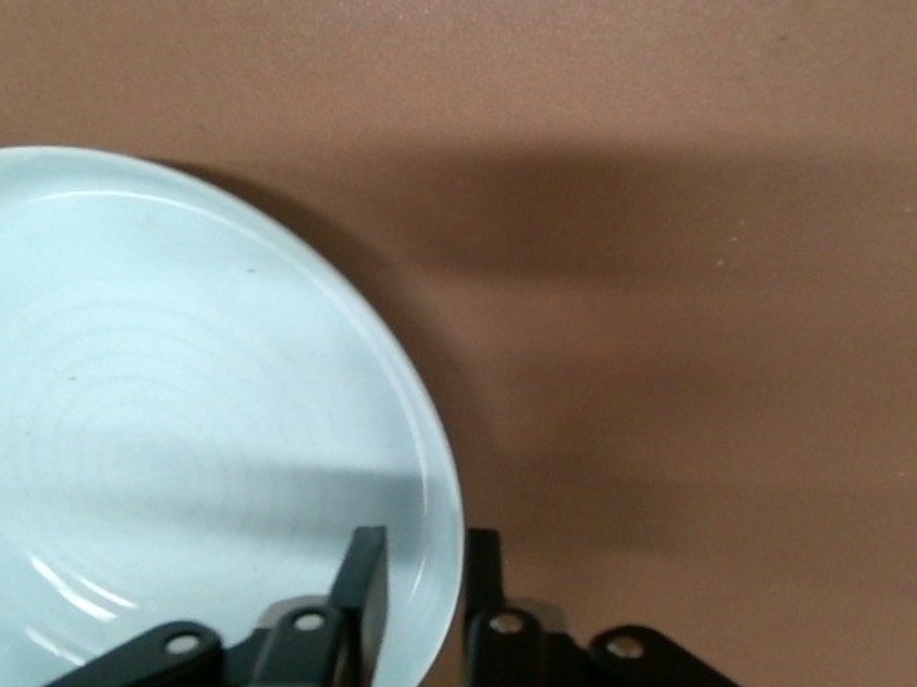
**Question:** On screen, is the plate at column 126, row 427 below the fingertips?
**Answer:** No.

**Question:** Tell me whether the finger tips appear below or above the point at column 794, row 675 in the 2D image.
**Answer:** The finger tips appear above the point at column 794, row 675 in the 2D image.

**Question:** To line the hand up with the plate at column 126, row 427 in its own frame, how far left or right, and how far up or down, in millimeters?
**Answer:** Move the gripper 82 millimeters left and 28 millimeters up.

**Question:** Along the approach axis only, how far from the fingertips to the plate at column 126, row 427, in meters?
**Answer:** Approximately 0.027 meters.

